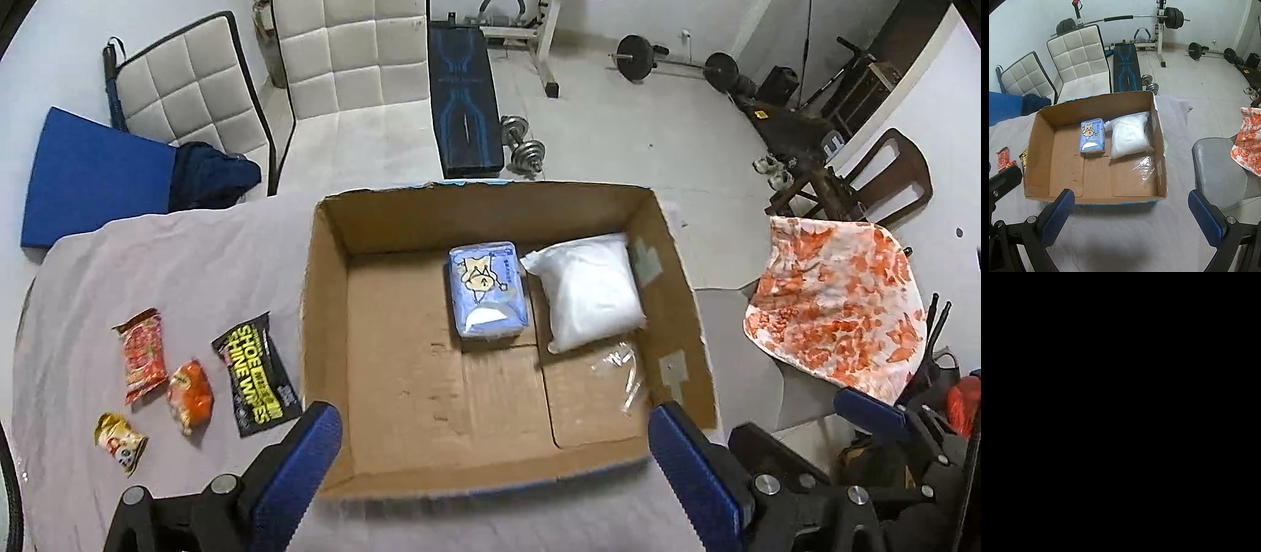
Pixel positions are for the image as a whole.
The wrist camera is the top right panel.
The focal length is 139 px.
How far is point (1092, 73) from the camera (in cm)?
91.1
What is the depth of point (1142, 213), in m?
0.322
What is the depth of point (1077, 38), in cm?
63.9
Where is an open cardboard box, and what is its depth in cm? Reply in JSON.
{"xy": [1162, 142], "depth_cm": 27.5}
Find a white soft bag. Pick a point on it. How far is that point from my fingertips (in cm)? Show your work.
Where the fingertips would meet: pixel (1132, 188), depth ≈ 12.9 cm
White soft bag: pixel (1130, 135), depth ≈ 32.6 cm
Forward = object depth - fingertip depth = 32.6 - 12.9 = 19.7 cm
Right of the fingertips ≈ -0.5 cm
Down from the fingertips ≈ -7.0 cm
Total distance = √(forward² + right² + down²) = √(19.7² + (-0.5)² + (-7.0)²) = 20.9 cm
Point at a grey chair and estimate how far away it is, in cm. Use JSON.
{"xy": [1216, 164], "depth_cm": 62.7}
